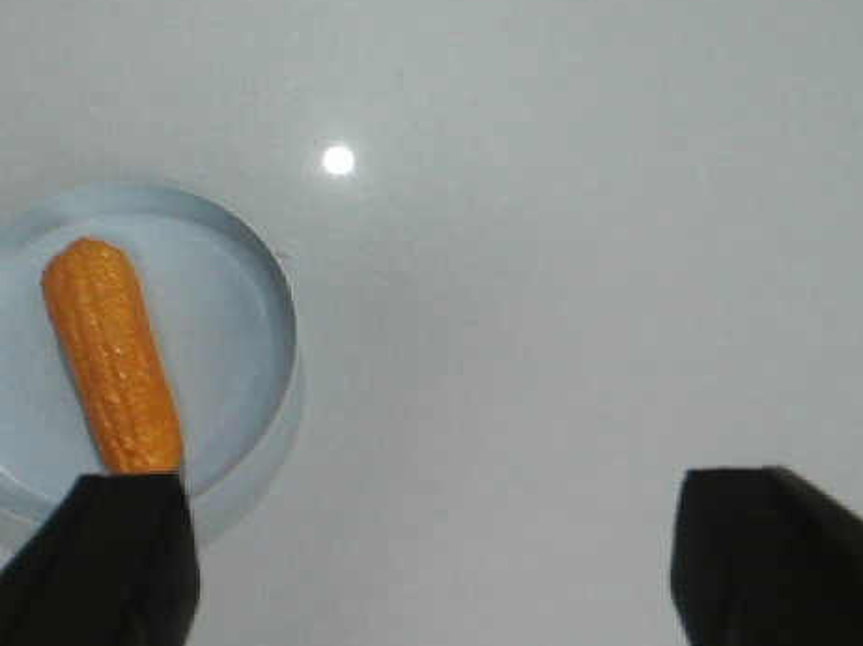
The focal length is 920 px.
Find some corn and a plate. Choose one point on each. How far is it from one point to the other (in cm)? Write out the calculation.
Corn: pixel (88, 282), depth ≈ 44.9 cm
Plate: pixel (0, 404), depth ≈ 46.9 cm
Difference across the image ≈ 8.0 cm
Depth difference = 46.9 - 44.9 = 2.0 cm
Straight-line distance = √(difference across the image² + depth difference²) = √(8.0² + 2.0²) = 8.2 cm
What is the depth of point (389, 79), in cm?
54.7
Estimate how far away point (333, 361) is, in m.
0.485
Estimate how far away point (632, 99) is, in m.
0.550
